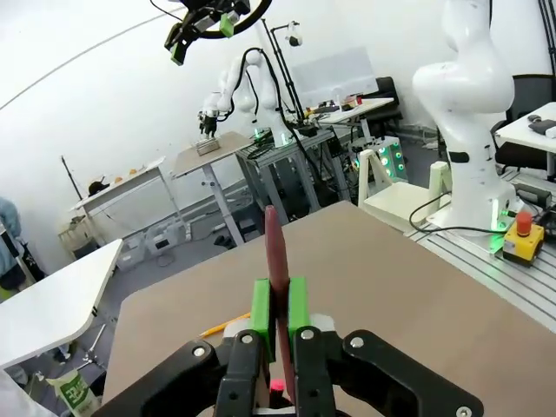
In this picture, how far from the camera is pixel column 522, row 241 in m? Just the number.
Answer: 0.51
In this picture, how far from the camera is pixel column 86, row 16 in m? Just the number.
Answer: 2.84
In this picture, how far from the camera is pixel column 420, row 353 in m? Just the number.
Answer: 0.33
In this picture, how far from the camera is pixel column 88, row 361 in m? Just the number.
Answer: 1.67
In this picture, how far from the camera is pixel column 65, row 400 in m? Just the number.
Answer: 1.11
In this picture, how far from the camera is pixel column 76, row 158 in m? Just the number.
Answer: 3.39
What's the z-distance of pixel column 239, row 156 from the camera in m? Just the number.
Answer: 2.73
